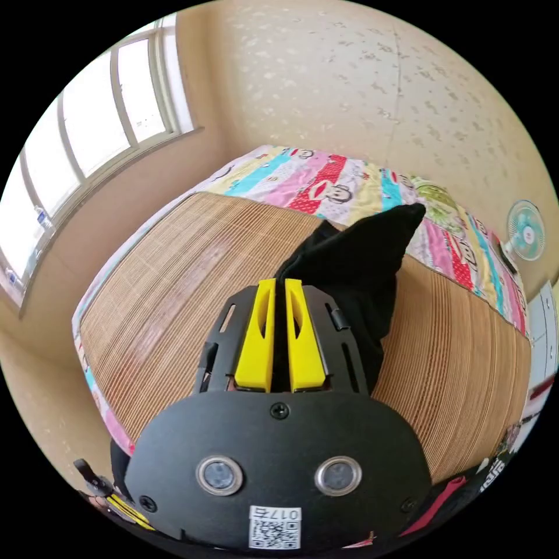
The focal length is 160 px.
(1) How far into the scene is point [285, 252], counting from the camera (millimeters)?
Solution: 434
(2) From where this photo was taken, how far away is point [311, 177] (millimeters)?
Solution: 669
(3) Check if point [289, 178] is closer to camera than point [393, 355]. (Y/N)
Solution: N
(4) Which is further off, point [133, 273] or point [178, 173]?
Solution: point [178, 173]
(5) How far apart, point to point, are point [178, 173] and point [289, 178] (millimeters)?
Solution: 868
